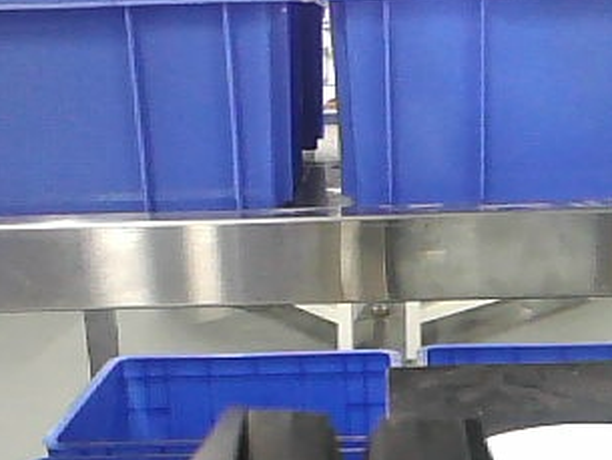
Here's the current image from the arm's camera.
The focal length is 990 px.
Q1. how far away is the spot at pixel (564, 187) from the spot at pixel (49, 7)
In centimeters, please.
A1. 37.4

Q2. Range to the spot at pixel (550, 458), in centimeters?
A2. 50.4

Q3. Which has more distance from the camera: the spot at pixel (155, 75) or the spot at pixel (135, 390)?
A3. spot at pixel (135, 390)

Q4. Kindly provide the distance between the spot at pixel (400, 113) and the spot at pixel (139, 149). In centimeters, please.
A4. 18.5

Q5. At what distance from the camera does the spot at pixel (139, 149) appear, in centimeters?
A5. 70.1

Q6. Find the distance between the spot at pixel (550, 458) and the spot at pixel (155, 75). In centimeters, please.
A6. 37.0

Q7. How far back from the lens is the spot at pixel (564, 187), in centimeters?
A7. 70.2

Q8. Report the depth value at the spot at pixel (49, 7). In centimeters, please.
A8. 66.8

